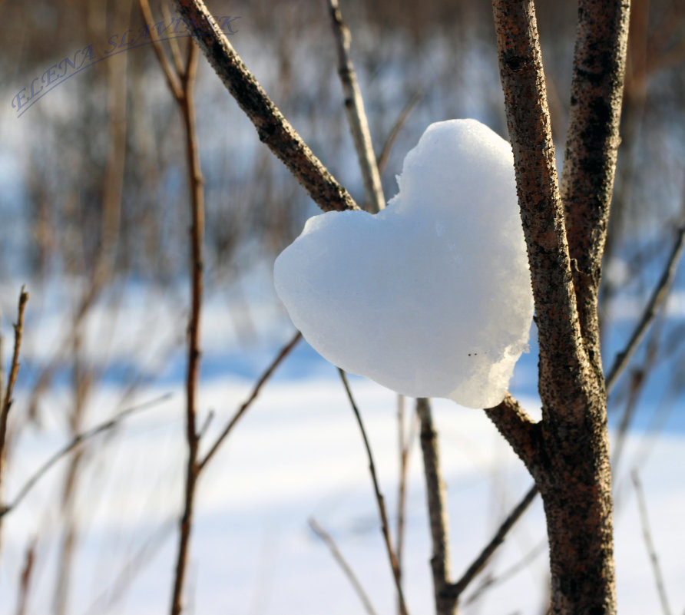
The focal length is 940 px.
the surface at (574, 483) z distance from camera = 34.1 cm
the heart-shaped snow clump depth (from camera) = 35.7 cm
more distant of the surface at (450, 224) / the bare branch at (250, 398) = the bare branch at (250, 398)
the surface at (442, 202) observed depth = 36.2 cm
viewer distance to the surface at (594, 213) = 35.4 cm
